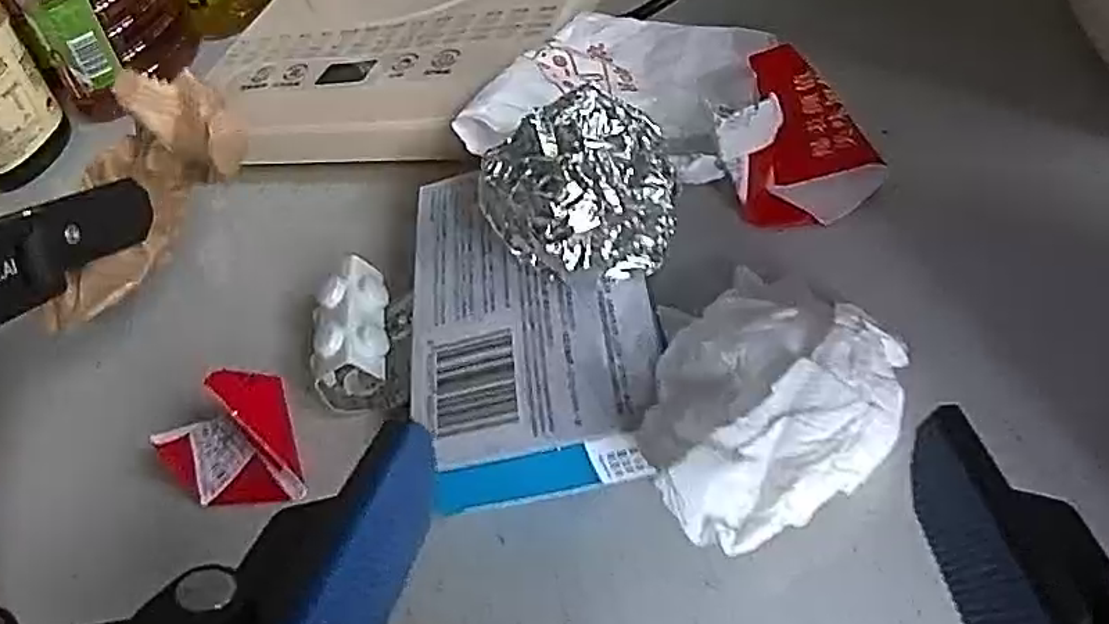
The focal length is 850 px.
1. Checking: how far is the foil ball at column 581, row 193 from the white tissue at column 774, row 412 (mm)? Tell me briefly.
About 65 mm, straight-line.
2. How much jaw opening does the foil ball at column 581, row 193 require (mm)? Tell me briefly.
Somewhere near 49 mm.
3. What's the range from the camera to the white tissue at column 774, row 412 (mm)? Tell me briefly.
About 174 mm.
